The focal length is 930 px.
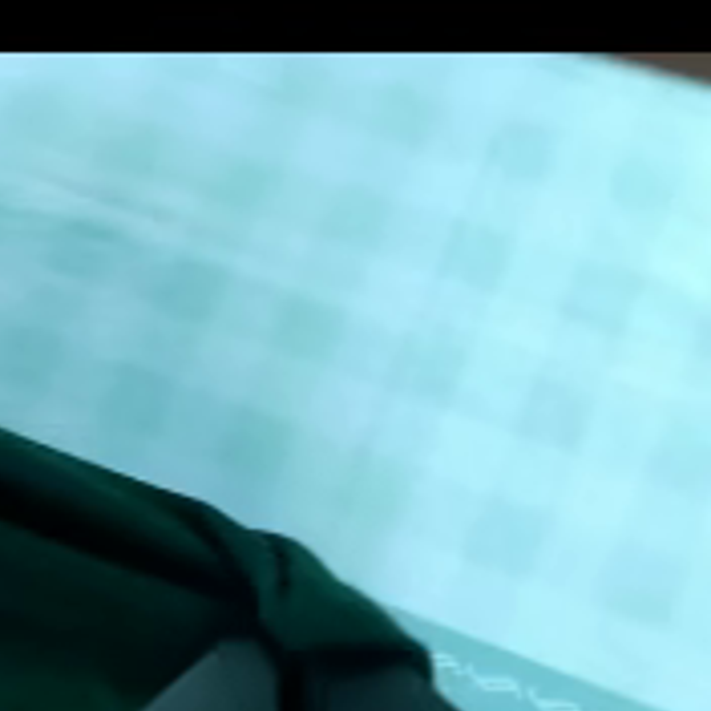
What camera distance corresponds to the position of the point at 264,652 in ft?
0.512

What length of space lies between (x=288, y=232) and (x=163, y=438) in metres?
0.156

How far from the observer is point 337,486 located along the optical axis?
1.801 feet

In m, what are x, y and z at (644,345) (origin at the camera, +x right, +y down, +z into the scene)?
(0.172, -0.005, 0.572)

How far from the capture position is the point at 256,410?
56.5 cm

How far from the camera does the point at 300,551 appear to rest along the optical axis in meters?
0.537

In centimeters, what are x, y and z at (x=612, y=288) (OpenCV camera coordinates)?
(15.6, -4.0, 58.4)

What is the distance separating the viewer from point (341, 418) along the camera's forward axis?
563 millimetres

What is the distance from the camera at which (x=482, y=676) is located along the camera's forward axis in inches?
20.09

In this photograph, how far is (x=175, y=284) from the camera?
0.594 meters

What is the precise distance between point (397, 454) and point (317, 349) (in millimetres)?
83

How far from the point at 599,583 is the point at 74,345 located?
34.9cm

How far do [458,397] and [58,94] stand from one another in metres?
0.343

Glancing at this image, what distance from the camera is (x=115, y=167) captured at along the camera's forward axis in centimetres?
62.2

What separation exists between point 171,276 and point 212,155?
3.47 inches

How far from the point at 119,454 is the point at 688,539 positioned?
337 mm

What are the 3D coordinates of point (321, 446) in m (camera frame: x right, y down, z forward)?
(-0.021, 0.055, 0.557)

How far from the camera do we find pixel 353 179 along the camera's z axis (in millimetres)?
613
